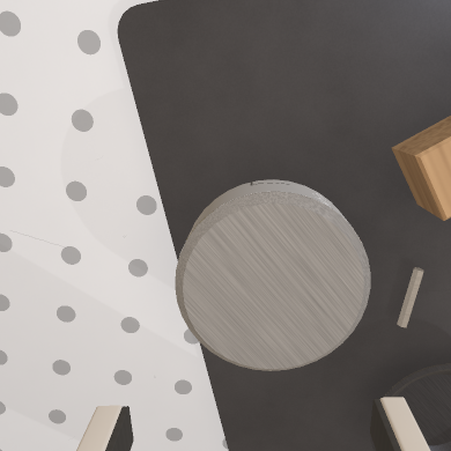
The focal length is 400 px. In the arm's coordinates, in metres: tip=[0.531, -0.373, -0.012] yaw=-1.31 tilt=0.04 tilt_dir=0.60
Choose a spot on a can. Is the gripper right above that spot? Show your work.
Can: pixel (272, 276)
Where the gripper would land: (253, 314)
Error right in the image ~ 0.008 m
Error up in the image ~ 0.018 m
Image right, in the arm's axes = (cos(yaw), sin(yaw)) = (cos(-1.31), sin(-1.31)) = (0.258, -0.966)
Image up, in the arm's axes = (-sin(yaw), cos(yaw)) = (0.966, 0.258)
Move = error right * image right + error up * image up = 0.008 * (0.258, -0.966) + 0.018 * (0.966, 0.258) = (0.019, -0.003) m
New position = tip + move = (0.531, -0.373) + (0.019, -0.003) = (0.550, -0.376) m
Distance to move = sqrt(0.019**2 + (-0.003)**2) = 0.019 m
Lined up (within 0.02 m)? 0.019 < 0.02, so yes
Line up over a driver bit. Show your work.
Driver bit: pixel (411, 296)
Where the gripper would land: (253, 314)
Error right in the image ~ 0.081 m
Error up in the image ~ -0.007 m (measured parallel to the ground, though from here the point appears above the landing spot)
Image right, in the arm's axes = (cos(yaw), sin(yaw)) = (cos(-1.31), sin(-1.31)) = (0.258, -0.966)
Image up, in the arm's axes = (-sin(yaw), cos(yaw)) = (0.966, 0.258)
Move = error right * image right + error up * image up = 0.081 * (0.258, -0.966) + (-0.007) * (0.966, 0.258) = (0.014, -0.080) m
New position = tip + move = (0.531, -0.373) + (0.014, -0.080) = (0.545, -0.453) m
Distance to move = sqrt(0.014**2 + (-0.080)**2) = 0.081 m
Lined up already (within 0.02 m)? 0.081 >= 0.02, so no
